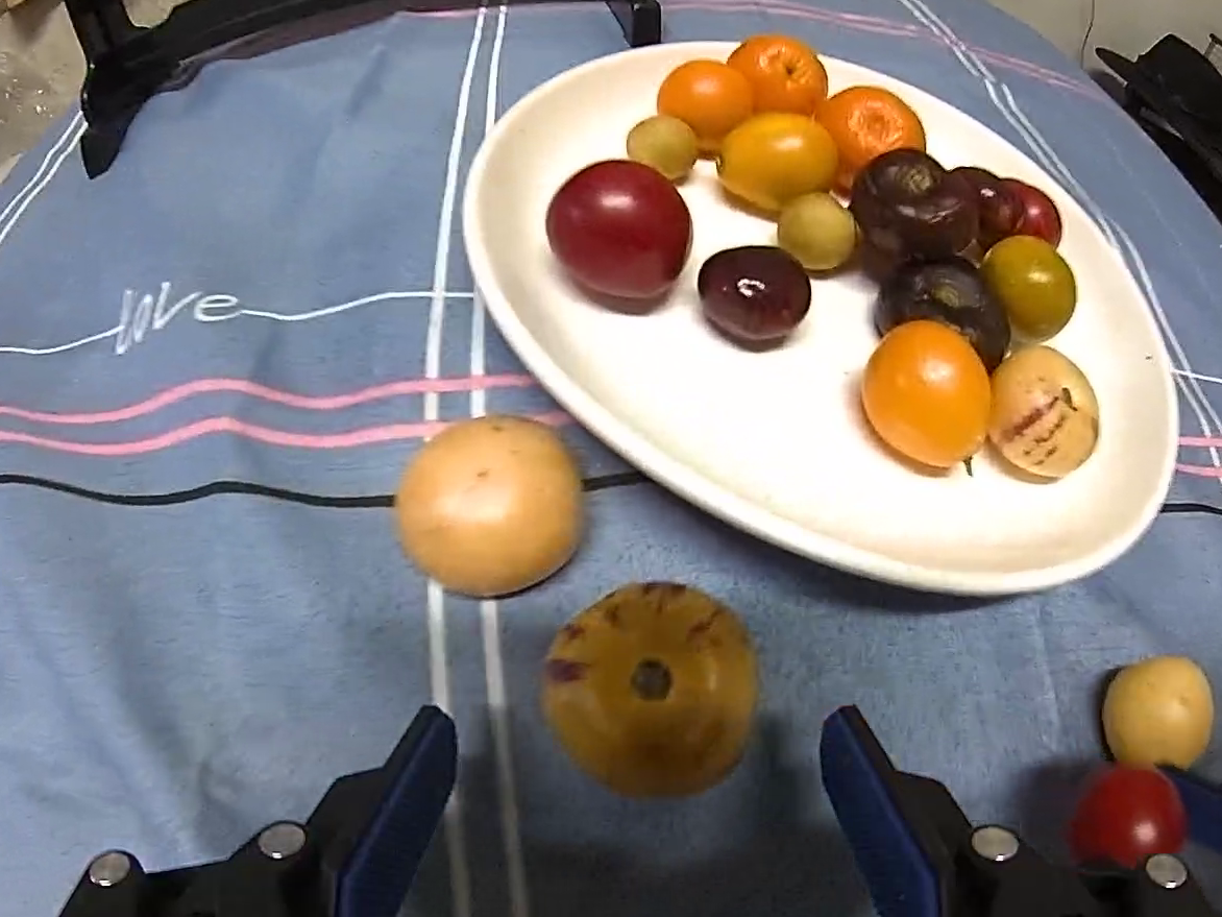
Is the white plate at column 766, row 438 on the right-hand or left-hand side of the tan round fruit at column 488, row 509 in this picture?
right

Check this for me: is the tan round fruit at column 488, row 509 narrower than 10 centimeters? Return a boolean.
true

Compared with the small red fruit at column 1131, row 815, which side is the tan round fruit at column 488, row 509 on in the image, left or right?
left

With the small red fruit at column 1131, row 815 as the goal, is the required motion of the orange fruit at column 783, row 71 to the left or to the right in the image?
right

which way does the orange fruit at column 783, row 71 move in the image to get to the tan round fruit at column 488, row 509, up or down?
down

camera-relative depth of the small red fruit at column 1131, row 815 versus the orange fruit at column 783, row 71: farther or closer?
closer

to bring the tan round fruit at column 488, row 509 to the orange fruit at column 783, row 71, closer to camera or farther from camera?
farther

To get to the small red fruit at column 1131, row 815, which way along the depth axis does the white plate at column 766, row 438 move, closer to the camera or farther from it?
closer

